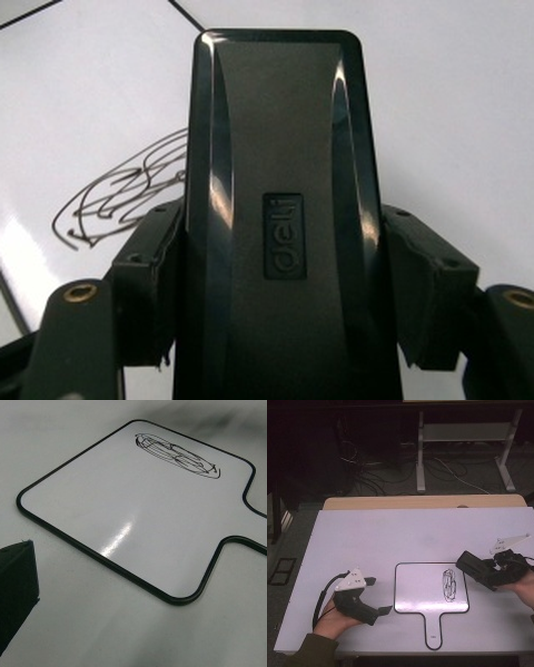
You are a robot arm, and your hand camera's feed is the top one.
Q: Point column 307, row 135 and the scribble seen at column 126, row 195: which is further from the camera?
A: the scribble seen at column 126, row 195
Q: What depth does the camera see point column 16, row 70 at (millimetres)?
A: 205 mm from the camera.
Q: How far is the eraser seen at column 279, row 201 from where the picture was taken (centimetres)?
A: It's roughly 8.1 cm from the lens.
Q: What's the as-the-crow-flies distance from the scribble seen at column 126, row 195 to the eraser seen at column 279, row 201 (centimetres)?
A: I'd say 11.6 cm.
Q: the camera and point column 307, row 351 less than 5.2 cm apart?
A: No
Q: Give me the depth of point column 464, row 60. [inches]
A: About 8.5 in from the camera.
